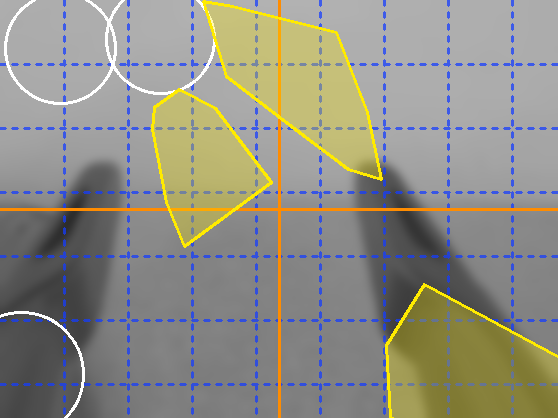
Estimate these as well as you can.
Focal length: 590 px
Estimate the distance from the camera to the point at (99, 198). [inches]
3.8 in.
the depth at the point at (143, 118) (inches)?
24.2 in.
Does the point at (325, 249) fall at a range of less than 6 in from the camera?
No.
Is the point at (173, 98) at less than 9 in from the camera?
No.
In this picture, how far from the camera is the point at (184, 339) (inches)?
12.1 in.
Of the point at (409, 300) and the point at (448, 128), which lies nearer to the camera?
The point at (409, 300).
